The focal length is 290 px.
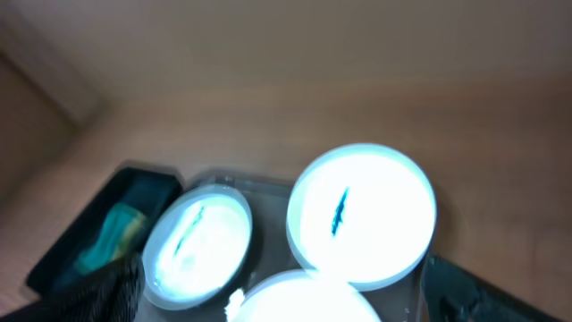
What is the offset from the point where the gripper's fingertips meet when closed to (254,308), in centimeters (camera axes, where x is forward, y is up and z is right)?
(25.4, -14.4, -3.5)

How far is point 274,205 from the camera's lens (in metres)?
0.454

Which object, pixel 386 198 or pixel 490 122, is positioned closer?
pixel 386 198

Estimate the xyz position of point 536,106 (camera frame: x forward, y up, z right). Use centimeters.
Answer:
(41.5, 7.7, 36.6)

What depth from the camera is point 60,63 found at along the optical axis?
2.755 ft

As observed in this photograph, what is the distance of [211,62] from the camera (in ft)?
2.198

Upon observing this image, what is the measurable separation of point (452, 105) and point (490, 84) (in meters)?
0.073

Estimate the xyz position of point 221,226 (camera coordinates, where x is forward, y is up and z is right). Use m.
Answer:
(0.457, -0.105, -0.098)

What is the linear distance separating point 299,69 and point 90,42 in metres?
0.570

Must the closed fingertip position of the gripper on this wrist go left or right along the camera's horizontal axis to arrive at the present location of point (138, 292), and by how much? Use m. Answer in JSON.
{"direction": "left", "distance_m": 0.046}

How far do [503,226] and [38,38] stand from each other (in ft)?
3.678

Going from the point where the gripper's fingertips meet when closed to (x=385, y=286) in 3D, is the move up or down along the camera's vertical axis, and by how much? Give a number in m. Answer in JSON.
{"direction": "down", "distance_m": 0.110}

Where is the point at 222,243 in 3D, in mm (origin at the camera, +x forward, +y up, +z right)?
(438, -127, -91)

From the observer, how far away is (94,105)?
3.027 ft

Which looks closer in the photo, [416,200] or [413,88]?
[416,200]

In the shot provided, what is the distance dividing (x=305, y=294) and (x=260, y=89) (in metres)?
0.472

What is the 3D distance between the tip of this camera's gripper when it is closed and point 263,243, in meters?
0.336

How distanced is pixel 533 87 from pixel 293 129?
1.257 feet

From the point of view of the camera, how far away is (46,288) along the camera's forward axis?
0.490 m

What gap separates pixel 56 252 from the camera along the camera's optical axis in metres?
0.516

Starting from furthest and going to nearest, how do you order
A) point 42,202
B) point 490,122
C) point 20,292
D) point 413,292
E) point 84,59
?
point 84,59
point 42,202
point 20,292
point 490,122
point 413,292

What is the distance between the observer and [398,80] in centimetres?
54.4

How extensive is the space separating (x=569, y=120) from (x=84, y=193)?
88.2cm

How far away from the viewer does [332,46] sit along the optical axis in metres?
0.537

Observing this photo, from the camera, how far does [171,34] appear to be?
0.640 metres

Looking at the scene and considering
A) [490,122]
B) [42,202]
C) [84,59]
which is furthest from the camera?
[84,59]

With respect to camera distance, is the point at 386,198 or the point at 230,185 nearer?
the point at 386,198
